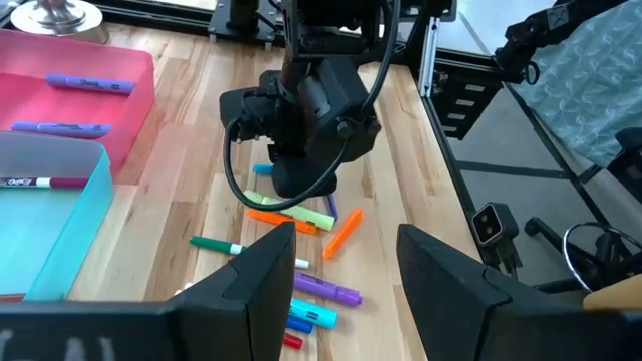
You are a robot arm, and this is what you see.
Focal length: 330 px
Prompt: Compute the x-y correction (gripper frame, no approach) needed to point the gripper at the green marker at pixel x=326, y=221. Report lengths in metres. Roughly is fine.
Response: 0.01 to the left / 0.13 down

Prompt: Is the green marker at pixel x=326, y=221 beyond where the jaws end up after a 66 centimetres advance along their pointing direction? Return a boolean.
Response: False

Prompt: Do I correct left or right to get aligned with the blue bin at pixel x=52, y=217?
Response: left

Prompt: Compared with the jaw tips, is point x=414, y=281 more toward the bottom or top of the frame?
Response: Bottom

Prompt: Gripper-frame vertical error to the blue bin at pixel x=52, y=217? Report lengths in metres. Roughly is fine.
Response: 0.10 down

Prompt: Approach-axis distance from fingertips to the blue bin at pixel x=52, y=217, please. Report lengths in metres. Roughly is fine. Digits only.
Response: 0.23

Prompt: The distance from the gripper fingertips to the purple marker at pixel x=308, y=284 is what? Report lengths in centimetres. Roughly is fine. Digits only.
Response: 26

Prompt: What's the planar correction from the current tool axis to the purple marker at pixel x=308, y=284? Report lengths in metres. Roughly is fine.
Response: 0.03 to the left / 0.17 down

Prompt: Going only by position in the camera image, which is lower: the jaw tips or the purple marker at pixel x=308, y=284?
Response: The purple marker at pixel x=308, y=284

